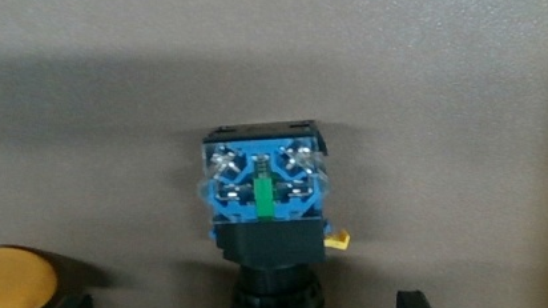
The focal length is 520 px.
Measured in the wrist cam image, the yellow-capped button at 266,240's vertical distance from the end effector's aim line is 2.6 cm up.
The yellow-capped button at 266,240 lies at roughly 14.7 cm from the camera.
